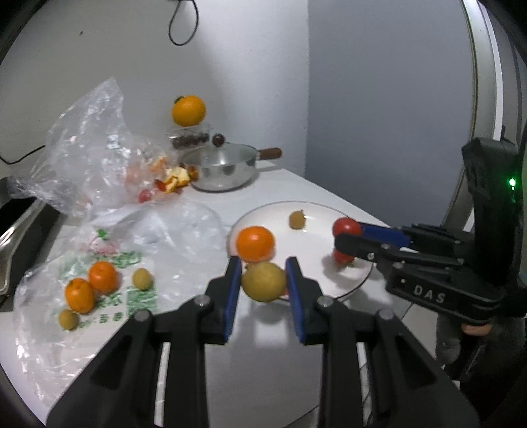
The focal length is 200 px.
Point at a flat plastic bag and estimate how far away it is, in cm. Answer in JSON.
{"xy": [181, 247], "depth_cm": 23.1}
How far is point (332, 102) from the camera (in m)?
0.481
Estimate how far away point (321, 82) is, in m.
0.479
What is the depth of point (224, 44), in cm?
49.5
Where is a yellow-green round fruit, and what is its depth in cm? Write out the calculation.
Location: (263, 281)
Edges: (263, 261), (263, 302)
Apparent size = 302 - 261 = 41 px
Physical size: about 2.5 cm
Depth = focal length * physical size / apparent size = 200 * 2.5 / 41 = 12.2 cm
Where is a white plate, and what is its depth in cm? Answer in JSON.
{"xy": [316, 210], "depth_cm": 29.8}
